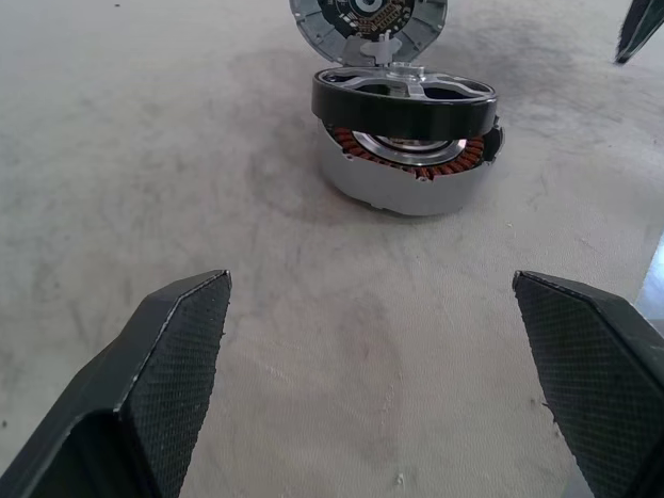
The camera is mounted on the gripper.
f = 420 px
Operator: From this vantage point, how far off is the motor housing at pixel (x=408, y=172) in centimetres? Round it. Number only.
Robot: 18
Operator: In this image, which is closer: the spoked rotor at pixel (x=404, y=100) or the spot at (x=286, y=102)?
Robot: spoked rotor at pixel (x=404, y=100)
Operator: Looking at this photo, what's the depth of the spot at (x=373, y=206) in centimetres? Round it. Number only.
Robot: 20
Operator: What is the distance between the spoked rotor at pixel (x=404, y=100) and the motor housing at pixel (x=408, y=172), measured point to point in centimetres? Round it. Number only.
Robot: 3
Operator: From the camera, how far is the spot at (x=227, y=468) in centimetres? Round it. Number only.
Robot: 12
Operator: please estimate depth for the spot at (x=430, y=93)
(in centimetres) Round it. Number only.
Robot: 20
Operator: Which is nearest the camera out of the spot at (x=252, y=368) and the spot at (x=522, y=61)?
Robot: spot at (x=252, y=368)
